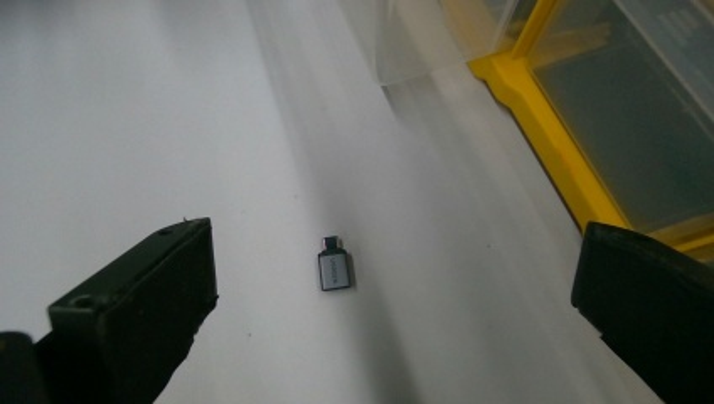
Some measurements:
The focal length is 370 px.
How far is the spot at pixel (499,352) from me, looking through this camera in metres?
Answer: about 0.171 metres
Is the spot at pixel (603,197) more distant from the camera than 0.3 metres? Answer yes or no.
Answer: no
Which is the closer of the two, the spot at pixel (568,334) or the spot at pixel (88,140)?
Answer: the spot at pixel (568,334)
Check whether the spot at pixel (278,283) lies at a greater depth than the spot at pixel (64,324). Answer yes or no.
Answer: yes
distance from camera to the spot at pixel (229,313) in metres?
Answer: about 0.178 metres
